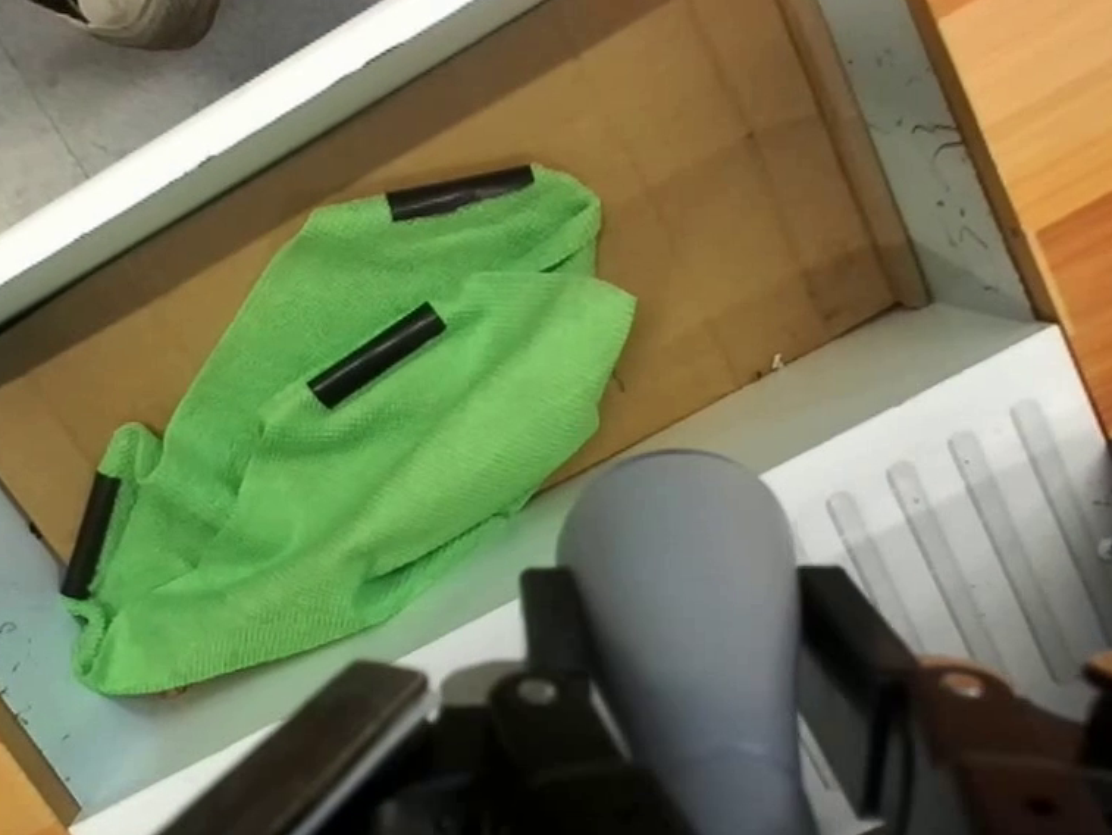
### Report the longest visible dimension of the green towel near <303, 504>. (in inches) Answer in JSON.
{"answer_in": 9.7}

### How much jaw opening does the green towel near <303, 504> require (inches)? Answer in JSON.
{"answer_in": 4.5}

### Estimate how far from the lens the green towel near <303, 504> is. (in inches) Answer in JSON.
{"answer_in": 14.8}

